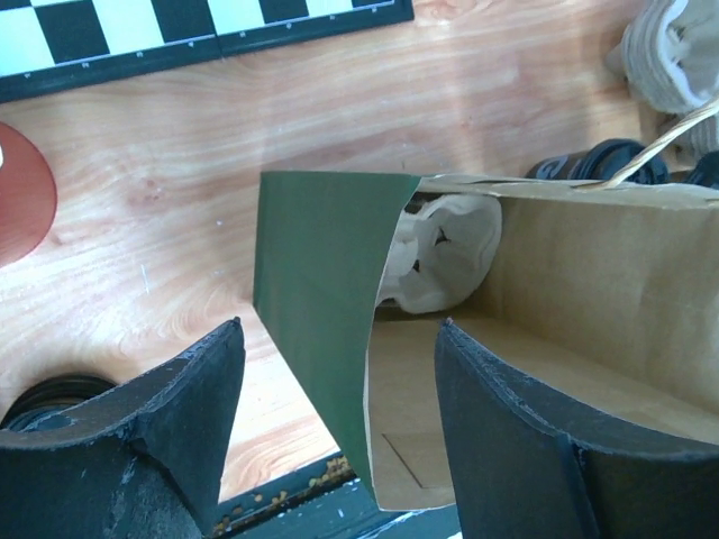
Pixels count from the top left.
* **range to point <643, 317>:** 293 mm.
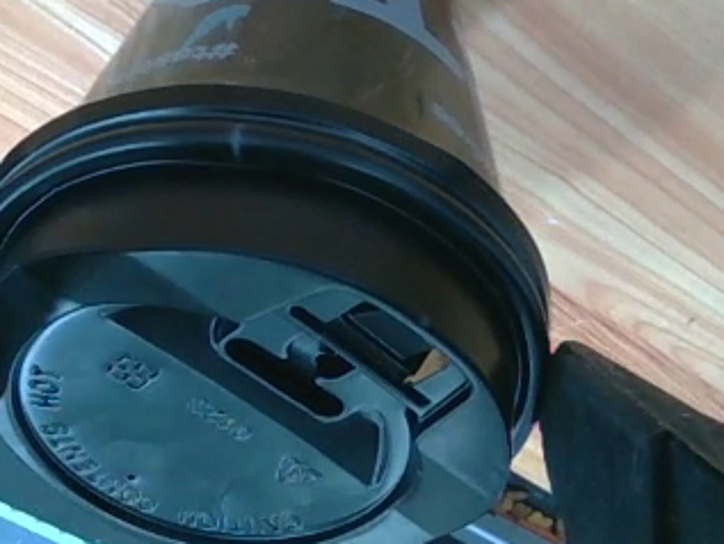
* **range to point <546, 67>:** 224 mm.
